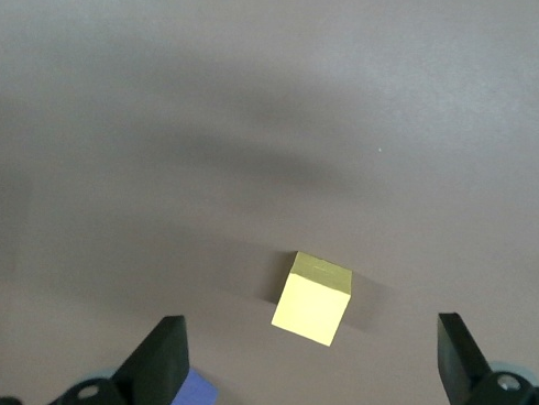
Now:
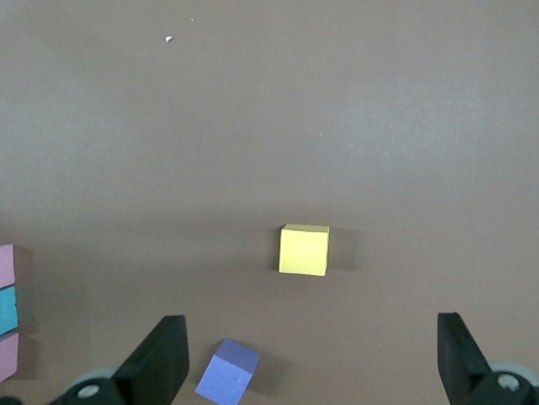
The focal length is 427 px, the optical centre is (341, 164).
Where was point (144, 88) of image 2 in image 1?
[150, 7]
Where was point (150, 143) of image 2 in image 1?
[141, 89]
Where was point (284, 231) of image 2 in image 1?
[293, 274]
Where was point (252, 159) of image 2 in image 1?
[277, 154]
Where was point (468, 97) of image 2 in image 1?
out of view
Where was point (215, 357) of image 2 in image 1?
hidden
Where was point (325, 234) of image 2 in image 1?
[345, 296]
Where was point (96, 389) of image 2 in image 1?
on the gripper
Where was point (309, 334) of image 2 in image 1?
[288, 387]
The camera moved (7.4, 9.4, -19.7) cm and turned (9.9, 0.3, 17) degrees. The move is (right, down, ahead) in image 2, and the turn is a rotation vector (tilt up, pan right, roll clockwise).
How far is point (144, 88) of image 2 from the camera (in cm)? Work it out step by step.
Match in image 1: (150, 7)
Lens distortion: small
With the camera's turn undone = (150, 7) rotated by (-9.9, -0.3, -17) degrees = (128, 145)
Shift in y = 145 - 88 = 57 px
Pixels from centre = 145 - 164 = -19 px
Depth = (focal length · move down - pixels from centre · move ahead) / shift = (427 · 9.4 - (-19) · (-19.7)) / 57 = (4013.8 - 374.3) / 57 = 3639.5 / 57 = 63.9 cm
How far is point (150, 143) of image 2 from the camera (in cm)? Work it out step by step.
Match in image 1: (141, 89)
Lens distortion: small
With the camera's turn undone = (141, 89) rotated by (-9.9, -0.3, -17) degrees = (137, 224)
Shift in y = 224 - 143 = 81 px
Pixels from centre = 224 - 164 = 60 px
Depth = (focal length · move down - pixels from centre · move ahead) / shift = (427 · 9.4 - 60 · (-19.7)) / 81 = (4013.8 - (-1182)) / 81 = 5195.8 / 81 = 64.1 cm
